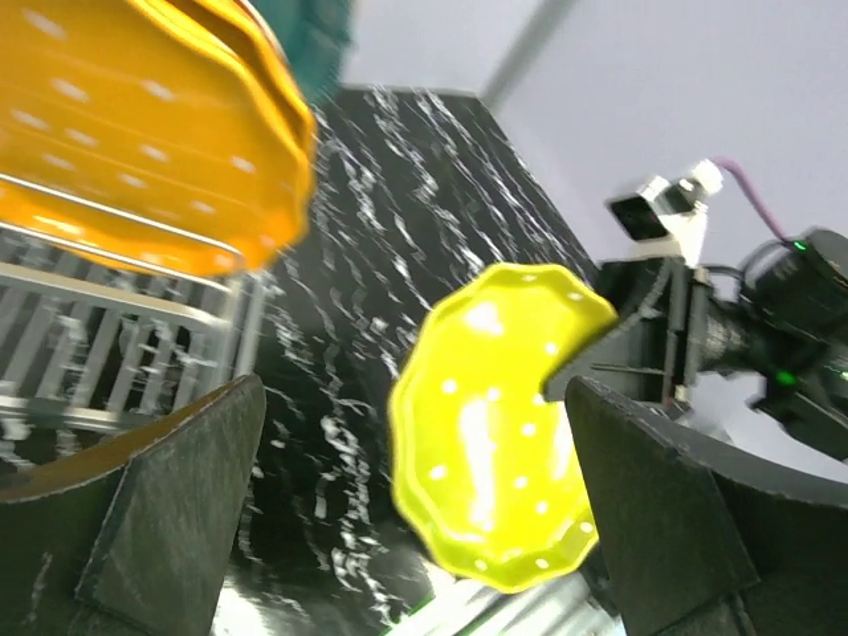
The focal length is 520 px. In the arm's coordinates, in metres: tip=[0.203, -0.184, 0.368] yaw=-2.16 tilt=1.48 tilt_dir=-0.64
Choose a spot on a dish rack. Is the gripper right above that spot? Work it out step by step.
Dish rack: at (107, 350)
Where the gripper would land: (216, 569)
Gap right in the image ≈ -0.134 m
Gap up in the image ≈ 0.170 m
Image right, in the arm's axes = (cos(yaw), sin(yaw)) = (cos(-2.16), sin(-2.16)) = (-0.556, -0.831)
Image up, in the arm's axes = (-sin(yaw), cos(yaw)) = (0.831, -0.556)
Move = gap right × image right + gap up × image up = -0.134 × (-0.556, -0.831) + 0.170 × (0.831, -0.556) = (0.216, 0.017) m
New position = tip + move = (0.203, -0.184) + (0.216, 0.017) = (0.419, -0.167) m
Distance to move = √(0.216² + 0.017²) = 0.217 m
Lined up (within 0.02 m)? 0.217 ≥ 0.02, so no
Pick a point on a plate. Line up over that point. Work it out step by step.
Plate: at (486, 480)
Where the gripper would land: (216, 569)
Gap right in the image ≈ 0.112 m
Gap up in the image ≈ 0.028 m
Image right, in the arm's axes = (cos(yaw), sin(yaw)) = (cos(-2.16), sin(-2.16)) = (-0.556, -0.831)
Image up, in the arm's axes = (-sin(yaw), cos(yaw)) = (0.831, -0.556)
Move = gap right × image right + gap up × image up = 0.112 × (-0.556, -0.831) + 0.028 × (0.831, -0.556) = (-0.039, -0.109) m
New position = tip + move = (0.203, -0.184) + (-0.039, -0.109) = (0.164, -0.293) m
Distance to move = √((-0.039)² + (-0.109)²) = 0.116 m
Lined up before the move (within 0.02 m)? 0.116 ≥ 0.02, so no
